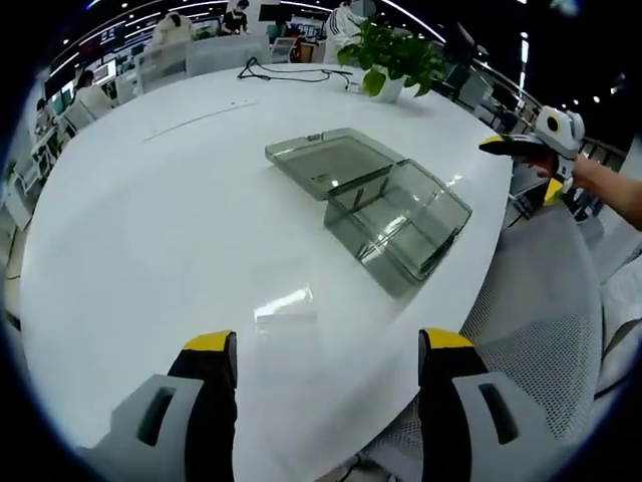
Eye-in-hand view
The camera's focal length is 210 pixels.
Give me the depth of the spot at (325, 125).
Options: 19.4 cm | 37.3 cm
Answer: 37.3 cm
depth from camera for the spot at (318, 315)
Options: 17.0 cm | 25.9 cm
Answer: 17.0 cm
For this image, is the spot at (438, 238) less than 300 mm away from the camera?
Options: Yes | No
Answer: Yes
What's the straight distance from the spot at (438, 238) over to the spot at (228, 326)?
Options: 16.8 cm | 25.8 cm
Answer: 25.8 cm
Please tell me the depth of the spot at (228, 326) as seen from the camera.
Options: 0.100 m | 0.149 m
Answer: 0.149 m
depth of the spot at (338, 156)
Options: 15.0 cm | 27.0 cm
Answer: 27.0 cm
